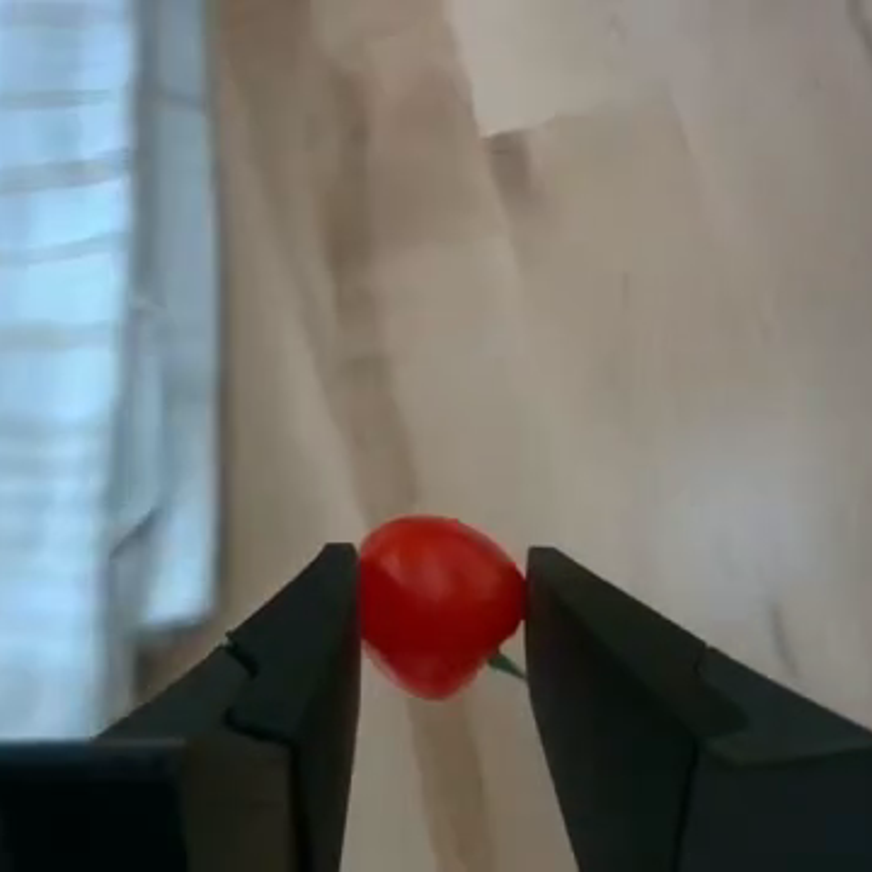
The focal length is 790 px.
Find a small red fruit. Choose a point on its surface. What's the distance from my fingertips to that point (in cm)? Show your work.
Where the fingertips would meet: pixel (440, 581), depth: about 11.0 cm
Small red fruit: pixel (432, 601), depth: about 9.7 cm
Ahead = object depth - fingertip depth = 9.7 - 11.0 = -1.3 cm
Right of the fingertips: about -0.2 cm
Down from the fingertips: about 0.0 cm
Distance = sqrt(ahead^2 + right^2 + down^2) = sqrt((-1.3)^2 + (-0.2)^2 + 0.0^2) = 1.3 cm
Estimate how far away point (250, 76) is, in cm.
20.7
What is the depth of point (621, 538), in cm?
16.2
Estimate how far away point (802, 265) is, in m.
0.165
